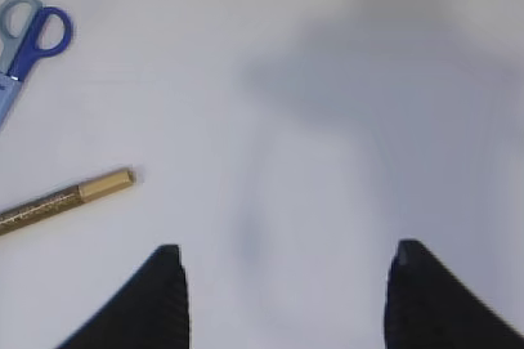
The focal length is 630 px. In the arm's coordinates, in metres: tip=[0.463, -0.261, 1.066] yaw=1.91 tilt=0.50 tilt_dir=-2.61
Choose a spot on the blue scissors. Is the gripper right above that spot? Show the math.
Blue scissors: pixel (22, 52)
Where the gripper would land: (322, 196)
Error right in the picture ≈ -0.201 m
Error up in the picture ≈ 0.098 m
Picture right, in the arm's axes = (cos(yaw), sin(yaw)) = (cos(1.91), sin(1.91)) = (-0.333, 0.943)
Picture up, in the arm's axes = (-sin(yaw), cos(yaw)) = (-0.943, -0.333)
Move = error right · picture right + error up · picture up = -0.201 · (-0.333, 0.943) + 0.098 · (-0.943, -0.333) = (-0.025, -0.222) m
New position = tip + move = (0.463, -0.261) + (-0.025, -0.222) = (0.438, -0.483) m
Length of the move = √((-0.025)² + (-0.222)²) = 0.223 m
Lined up (within 0.02 m)? 0.223 ≥ 0.02, so no
